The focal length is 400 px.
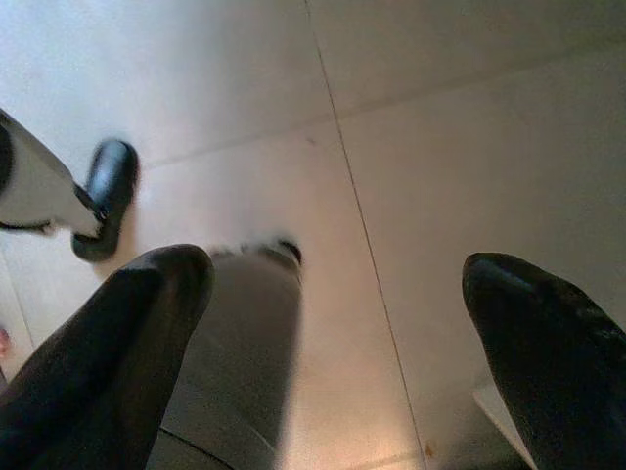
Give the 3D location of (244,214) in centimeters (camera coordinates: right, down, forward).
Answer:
(-10.7, -2.4, 61.4)

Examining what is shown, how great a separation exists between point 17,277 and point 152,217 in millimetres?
237

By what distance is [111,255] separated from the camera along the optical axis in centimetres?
61.6

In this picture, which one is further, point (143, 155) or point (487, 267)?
point (143, 155)

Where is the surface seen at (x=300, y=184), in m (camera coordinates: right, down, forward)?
(-0.019, -0.070, 0.606)

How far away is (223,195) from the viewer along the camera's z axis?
613mm

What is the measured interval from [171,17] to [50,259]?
0.422m

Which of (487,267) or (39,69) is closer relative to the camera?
(487,267)

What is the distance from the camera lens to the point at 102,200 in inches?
23.03

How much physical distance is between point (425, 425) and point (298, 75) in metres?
0.595

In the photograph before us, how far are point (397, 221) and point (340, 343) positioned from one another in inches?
8.44

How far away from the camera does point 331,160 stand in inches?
23.72

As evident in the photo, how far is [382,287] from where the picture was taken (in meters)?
0.623

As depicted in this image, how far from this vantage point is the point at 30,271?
2.057ft

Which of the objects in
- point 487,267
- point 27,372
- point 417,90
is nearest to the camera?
point 27,372

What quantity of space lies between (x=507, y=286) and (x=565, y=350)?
0.70 inches

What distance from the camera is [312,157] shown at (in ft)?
1.977

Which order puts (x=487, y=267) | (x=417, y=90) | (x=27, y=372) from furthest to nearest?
(x=417, y=90) → (x=487, y=267) → (x=27, y=372)

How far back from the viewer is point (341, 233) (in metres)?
0.613

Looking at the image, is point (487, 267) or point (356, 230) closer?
point (487, 267)

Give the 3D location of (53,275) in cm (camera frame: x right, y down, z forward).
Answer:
(-41.7, 7.2, 63.2)

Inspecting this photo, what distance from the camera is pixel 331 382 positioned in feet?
2.124

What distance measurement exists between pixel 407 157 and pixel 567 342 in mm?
560
